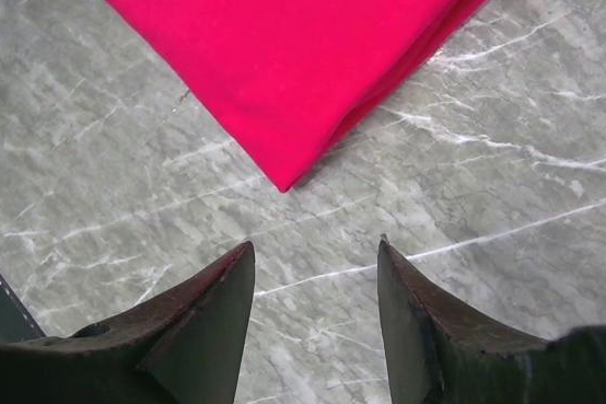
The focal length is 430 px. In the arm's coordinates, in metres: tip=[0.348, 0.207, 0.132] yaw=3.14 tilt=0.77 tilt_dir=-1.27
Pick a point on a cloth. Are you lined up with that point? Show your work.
Cloth: at (290, 35)
Spot straight below the gripper: (377, 203)
Offset right in the image ≈ -0.043 m
Offset up in the image ≈ 0.095 m
Image right, in the arm's axes = (cos(yaw), sin(yaw)) = (cos(3.14), sin(3.14)) = (-1.000, 0.002)
Image up, in the arm's axes = (-sin(yaw), cos(yaw)) = (-0.002, -1.000)
Move = offset right × image right + offset up × image up = -0.043 × (-1.000, 0.002) + 0.095 × (-0.002, -1.000) = (0.043, -0.095) m
Target = tip + move = (0.348, 0.207) + (0.043, -0.095) = (0.391, 0.112) m
Distance to move = √(0.043² + (-0.095)²) = 0.104 m
Lined up (within 0.02 m)? 0.104 ≥ 0.02, so no
